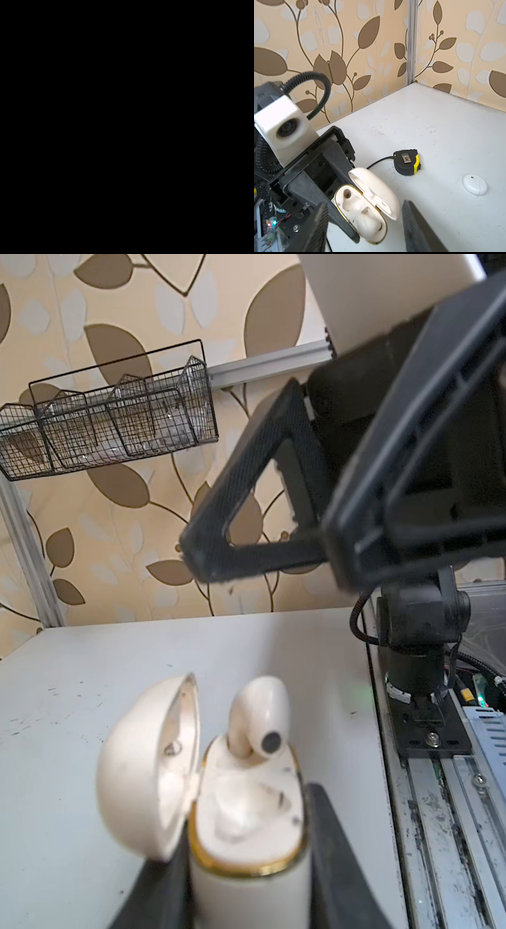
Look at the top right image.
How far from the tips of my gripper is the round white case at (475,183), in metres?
about 0.391 metres

